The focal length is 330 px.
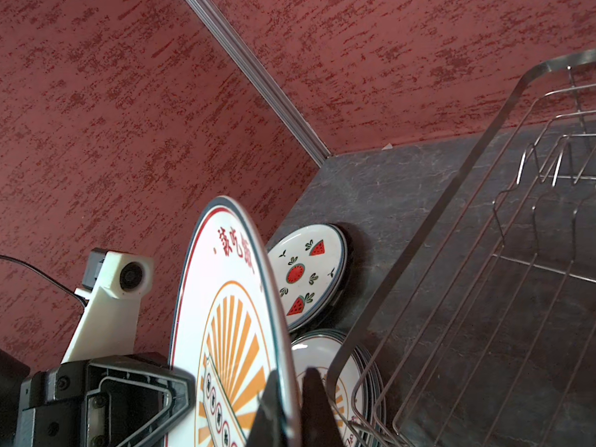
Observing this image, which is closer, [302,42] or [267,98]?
[302,42]

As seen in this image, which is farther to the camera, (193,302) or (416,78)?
(416,78)

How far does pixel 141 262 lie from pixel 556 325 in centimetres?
36.5

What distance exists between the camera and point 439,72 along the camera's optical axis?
51.7cm

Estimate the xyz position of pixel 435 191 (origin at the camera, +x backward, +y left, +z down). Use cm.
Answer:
(-52.2, -21.5, -4.9)

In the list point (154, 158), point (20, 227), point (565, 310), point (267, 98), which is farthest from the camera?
point (267, 98)

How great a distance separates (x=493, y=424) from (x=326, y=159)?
2.300 feet

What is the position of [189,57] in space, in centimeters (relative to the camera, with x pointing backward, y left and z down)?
(-72.0, 24.6, -35.3)

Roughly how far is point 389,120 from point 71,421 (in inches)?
25.47

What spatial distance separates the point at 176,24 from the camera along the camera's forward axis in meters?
0.70

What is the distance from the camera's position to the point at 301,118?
0.85 metres

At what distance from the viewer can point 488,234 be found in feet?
1.35

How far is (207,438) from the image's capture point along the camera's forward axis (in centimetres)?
17.3

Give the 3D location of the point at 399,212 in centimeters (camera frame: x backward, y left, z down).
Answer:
(-54.6, -16.5, -1.8)

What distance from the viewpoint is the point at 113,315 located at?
24.9 cm

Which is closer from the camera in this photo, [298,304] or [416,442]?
[416,442]

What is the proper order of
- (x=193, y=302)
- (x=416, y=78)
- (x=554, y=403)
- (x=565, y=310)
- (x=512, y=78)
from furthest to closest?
1. (x=416, y=78)
2. (x=512, y=78)
3. (x=565, y=310)
4. (x=554, y=403)
5. (x=193, y=302)

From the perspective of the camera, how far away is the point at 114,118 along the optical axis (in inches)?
25.64

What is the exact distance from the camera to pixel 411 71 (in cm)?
54.5

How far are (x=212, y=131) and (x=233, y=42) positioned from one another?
19.9cm

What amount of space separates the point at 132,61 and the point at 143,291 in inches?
22.94

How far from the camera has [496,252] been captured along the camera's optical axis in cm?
39.1

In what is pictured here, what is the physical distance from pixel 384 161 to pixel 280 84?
32.0cm
